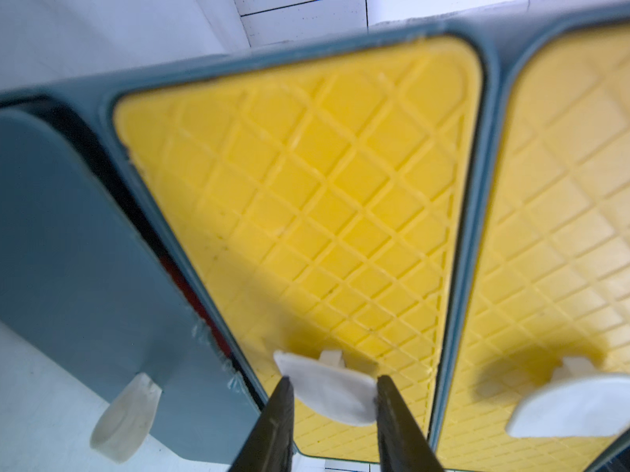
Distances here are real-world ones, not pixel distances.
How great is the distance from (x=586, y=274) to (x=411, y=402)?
0.224 feet

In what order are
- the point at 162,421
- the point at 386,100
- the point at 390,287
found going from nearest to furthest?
the point at 386,100 < the point at 390,287 < the point at 162,421

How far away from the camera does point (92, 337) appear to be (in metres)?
0.100

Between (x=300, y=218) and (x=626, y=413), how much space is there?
11.4cm

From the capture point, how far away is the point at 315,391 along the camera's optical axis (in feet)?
0.284

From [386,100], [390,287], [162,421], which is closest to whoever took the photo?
[386,100]

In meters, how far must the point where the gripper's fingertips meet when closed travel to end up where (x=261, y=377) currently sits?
0.026

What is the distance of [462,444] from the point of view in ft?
0.369

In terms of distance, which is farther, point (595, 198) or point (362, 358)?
point (362, 358)

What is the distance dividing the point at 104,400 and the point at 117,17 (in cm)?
18.0

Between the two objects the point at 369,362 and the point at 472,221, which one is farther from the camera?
the point at 369,362

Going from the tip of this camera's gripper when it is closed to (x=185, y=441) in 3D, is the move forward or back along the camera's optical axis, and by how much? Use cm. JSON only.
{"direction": "forward", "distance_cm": 5.0}

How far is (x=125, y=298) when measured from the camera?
0.086 m

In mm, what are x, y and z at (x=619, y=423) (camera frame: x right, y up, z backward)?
(98, -57, -80)

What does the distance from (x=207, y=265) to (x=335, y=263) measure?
37 millimetres

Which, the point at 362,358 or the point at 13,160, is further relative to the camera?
the point at 362,358

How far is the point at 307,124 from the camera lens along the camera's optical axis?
53 millimetres

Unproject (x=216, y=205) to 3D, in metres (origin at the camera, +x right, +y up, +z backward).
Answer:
(-0.024, 0.007, -0.066)

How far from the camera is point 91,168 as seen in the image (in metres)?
0.065

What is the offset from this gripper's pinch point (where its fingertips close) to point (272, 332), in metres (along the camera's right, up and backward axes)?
(-0.019, 0.021, 0.007)

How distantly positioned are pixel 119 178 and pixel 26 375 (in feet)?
0.294

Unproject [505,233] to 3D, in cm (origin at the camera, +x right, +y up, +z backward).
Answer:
(4.4, 0.1, -5.8)

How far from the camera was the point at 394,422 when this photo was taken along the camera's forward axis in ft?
0.229

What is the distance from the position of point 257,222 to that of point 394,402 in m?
0.063

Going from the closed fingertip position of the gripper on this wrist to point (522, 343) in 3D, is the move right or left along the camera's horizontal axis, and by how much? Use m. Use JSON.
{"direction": "right", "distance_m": 0.056}

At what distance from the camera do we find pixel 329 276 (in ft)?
0.238

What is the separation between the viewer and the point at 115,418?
0.098 meters
